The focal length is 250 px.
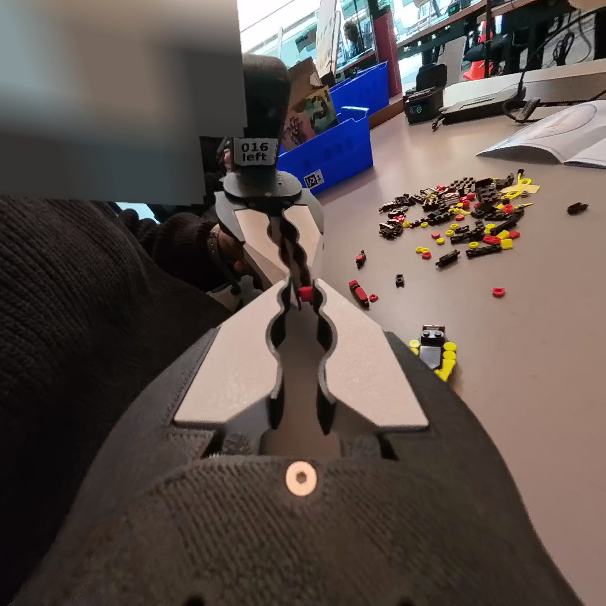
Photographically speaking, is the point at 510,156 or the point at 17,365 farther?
the point at 510,156

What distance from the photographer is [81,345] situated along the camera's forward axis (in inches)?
6.98

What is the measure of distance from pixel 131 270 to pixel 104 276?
0.040 m

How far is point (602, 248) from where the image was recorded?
0.207m

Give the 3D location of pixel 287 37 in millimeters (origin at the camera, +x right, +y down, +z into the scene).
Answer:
(-260, -4511, 4323)

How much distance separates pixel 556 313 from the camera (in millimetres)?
185

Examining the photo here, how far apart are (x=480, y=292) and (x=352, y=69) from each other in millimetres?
4548

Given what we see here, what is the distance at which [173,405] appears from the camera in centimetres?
6.8

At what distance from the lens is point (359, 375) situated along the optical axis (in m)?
0.077

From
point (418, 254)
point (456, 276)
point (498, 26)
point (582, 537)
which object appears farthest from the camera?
point (498, 26)

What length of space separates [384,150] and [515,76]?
34.5 centimetres

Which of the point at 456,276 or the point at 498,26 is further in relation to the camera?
the point at 498,26

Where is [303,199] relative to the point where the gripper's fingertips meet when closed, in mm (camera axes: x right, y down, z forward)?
(0, -81, 82)

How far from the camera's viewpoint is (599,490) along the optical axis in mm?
121

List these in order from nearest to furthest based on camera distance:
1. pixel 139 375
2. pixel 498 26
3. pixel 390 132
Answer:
pixel 139 375
pixel 390 132
pixel 498 26

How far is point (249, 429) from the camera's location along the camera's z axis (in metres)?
0.068

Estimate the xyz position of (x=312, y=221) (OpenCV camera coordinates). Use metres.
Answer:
(0.008, -0.069, 0.216)

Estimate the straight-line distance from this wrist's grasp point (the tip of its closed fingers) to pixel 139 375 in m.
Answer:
0.165

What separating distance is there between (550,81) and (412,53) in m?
2.687

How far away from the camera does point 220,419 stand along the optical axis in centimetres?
6.4

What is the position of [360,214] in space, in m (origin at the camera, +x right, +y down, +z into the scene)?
(0.095, -0.146, 0.419)

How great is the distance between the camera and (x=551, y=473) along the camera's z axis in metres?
0.131

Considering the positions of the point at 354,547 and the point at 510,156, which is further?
the point at 510,156

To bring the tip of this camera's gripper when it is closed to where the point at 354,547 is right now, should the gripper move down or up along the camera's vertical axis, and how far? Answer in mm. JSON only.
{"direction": "down", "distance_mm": 54}

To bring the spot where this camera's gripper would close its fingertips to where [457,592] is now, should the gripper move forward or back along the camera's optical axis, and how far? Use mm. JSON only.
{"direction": "back", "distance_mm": 115}

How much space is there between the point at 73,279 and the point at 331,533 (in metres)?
0.226

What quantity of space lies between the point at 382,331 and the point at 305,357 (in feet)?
0.545
